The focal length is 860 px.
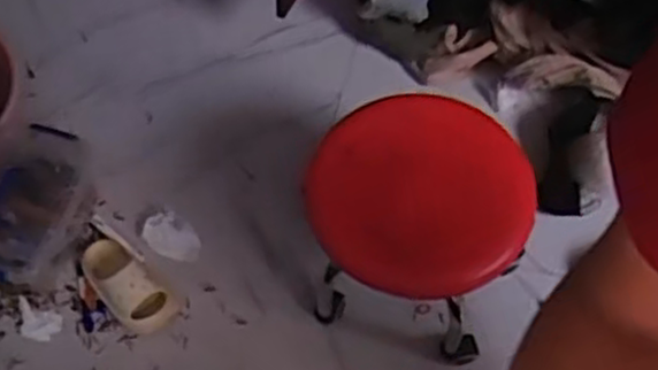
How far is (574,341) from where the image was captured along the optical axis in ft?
1.61

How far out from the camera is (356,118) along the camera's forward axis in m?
1.36

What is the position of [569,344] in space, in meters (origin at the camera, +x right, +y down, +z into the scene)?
(0.137, 0.091, 0.492)

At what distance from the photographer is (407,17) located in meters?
1.77

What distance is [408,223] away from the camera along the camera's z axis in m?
1.28

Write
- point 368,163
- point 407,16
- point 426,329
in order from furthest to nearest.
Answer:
point 407,16, point 426,329, point 368,163

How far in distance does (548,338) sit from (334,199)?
2.622 feet

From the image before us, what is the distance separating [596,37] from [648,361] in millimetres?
1315

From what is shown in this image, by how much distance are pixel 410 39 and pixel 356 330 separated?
63.8 cm

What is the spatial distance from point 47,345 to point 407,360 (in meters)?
0.65

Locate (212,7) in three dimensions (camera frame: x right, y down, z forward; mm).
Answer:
(-275, -419, 2037)

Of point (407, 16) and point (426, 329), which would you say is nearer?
point (426, 329)

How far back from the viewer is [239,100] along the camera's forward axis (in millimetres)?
1864

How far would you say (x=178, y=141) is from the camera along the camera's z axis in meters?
1.79

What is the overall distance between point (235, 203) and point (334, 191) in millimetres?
401

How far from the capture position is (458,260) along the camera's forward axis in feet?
4.13

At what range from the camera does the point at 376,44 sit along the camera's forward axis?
1891mm

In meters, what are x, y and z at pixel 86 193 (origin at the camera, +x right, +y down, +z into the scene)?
(-0.472, 0.017, 1.674)

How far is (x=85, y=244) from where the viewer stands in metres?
1.66

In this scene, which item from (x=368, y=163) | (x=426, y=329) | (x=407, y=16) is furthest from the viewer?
(x=407, y=16)

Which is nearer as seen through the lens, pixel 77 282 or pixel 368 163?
pixel 368 163

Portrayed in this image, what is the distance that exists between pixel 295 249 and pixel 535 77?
0.58 metres

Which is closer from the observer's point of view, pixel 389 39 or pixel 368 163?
pixel 368 163
